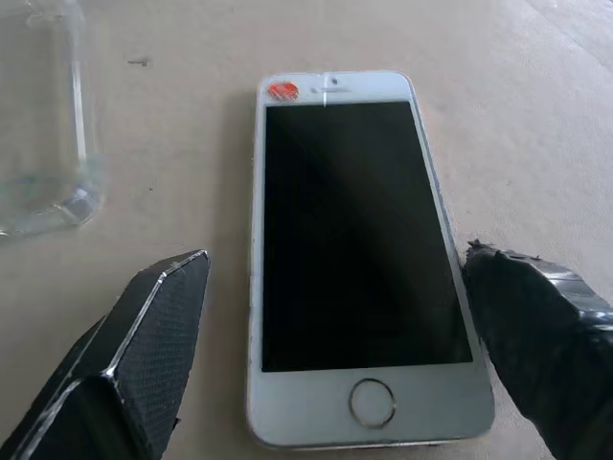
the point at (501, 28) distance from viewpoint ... 16 centimeters.
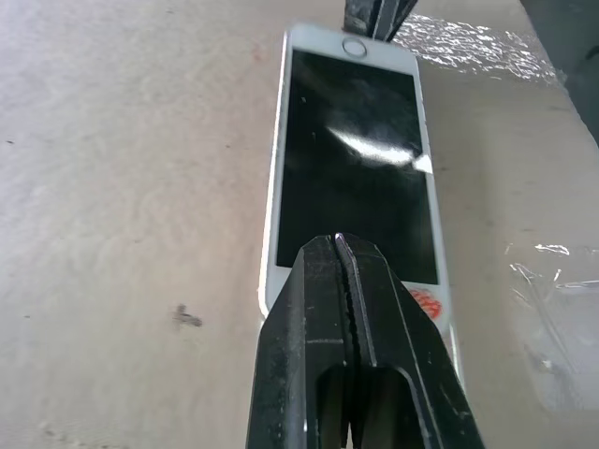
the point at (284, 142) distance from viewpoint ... 12 centimeters.
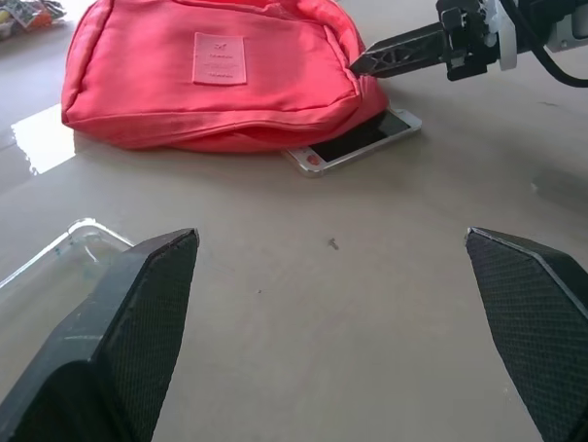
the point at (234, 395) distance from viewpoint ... 16 centimeters.
